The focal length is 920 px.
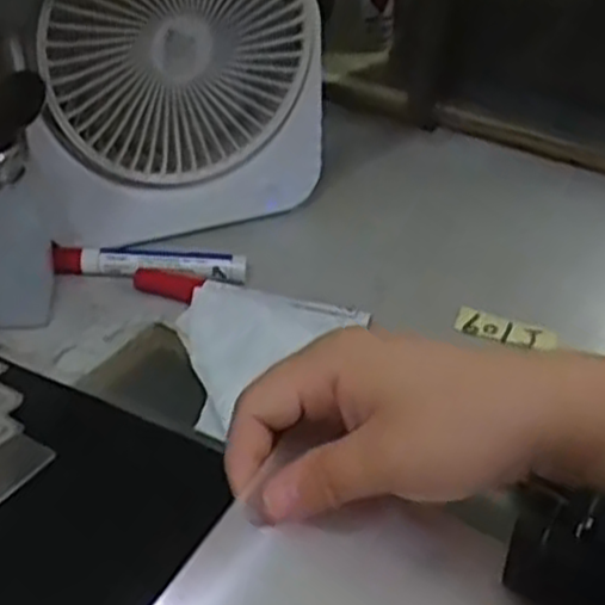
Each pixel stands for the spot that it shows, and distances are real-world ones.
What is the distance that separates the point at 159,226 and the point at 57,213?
6.9 centimetres

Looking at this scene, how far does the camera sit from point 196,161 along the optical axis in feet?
1.897

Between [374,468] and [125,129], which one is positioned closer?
[374,468]

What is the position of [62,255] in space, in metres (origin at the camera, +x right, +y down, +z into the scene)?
(-0.145, -0.028, 0.556)

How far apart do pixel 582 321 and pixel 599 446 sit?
0.220 m

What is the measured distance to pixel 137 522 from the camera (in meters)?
0.575

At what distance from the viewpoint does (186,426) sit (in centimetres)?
44.6

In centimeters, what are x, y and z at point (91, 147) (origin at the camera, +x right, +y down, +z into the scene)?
(-12.7, -9.4, 55.7)

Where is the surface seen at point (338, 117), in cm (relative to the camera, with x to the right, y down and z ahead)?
(2.7, -14.1, 70.3)

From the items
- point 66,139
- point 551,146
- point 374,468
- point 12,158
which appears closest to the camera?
point 374,468

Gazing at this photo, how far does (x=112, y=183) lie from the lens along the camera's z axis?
0.560 metres

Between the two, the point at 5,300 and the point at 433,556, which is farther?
the point at 5,300

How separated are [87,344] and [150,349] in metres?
0.036

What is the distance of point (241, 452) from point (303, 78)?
304 mm

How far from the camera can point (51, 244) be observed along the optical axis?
547 mm

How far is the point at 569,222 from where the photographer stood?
2.232ft

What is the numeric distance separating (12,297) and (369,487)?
25.6cm

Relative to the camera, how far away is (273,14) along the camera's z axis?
1.833 feet

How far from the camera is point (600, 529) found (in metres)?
0.342

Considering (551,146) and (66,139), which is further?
(551,146)

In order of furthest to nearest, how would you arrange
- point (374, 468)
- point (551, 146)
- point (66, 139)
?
point (551, 146), point (66, 139), point (374, 468)

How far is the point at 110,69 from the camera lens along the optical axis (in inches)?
21.07

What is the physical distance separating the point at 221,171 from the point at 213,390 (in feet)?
0.606
